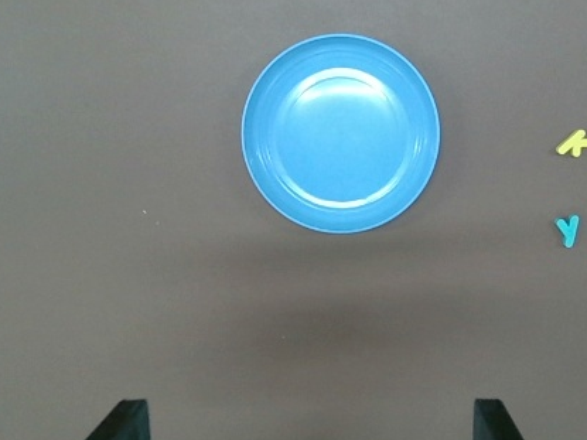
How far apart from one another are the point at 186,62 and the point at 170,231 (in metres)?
0.178

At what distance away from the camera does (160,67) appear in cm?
57.4

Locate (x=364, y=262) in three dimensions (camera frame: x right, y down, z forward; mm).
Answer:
(77, 45, 588)

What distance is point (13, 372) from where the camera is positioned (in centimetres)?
65.9

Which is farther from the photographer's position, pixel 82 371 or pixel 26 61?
pixel 82 371

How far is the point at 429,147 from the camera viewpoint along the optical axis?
0.537 metres

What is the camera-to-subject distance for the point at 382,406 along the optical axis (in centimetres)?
61.6

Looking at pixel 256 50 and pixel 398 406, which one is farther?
pixel 398 406

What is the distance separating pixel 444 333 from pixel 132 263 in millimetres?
350

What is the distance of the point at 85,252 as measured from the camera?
0.622m

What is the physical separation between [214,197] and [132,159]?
95 mm

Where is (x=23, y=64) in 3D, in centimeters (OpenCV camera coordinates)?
(-27.8, -16.2, 59.0)

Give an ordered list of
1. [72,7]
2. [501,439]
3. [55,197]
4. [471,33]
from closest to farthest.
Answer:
[501,439] < [471,33] < [72,7] < [55,197]

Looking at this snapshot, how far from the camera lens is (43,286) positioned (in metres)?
0.635

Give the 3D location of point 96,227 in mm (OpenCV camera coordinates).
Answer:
(-210, 7, 614)

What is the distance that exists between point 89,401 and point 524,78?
1.954 ft

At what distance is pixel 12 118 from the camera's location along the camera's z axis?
0.602 m

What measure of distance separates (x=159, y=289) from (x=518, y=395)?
16.39 inches

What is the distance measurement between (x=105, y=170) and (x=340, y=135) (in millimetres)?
252

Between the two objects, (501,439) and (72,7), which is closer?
(501,439)

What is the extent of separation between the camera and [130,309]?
62.8 cm

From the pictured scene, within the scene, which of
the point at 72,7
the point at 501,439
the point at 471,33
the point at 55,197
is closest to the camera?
the point at 501,439

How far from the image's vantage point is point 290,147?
1.858 feet
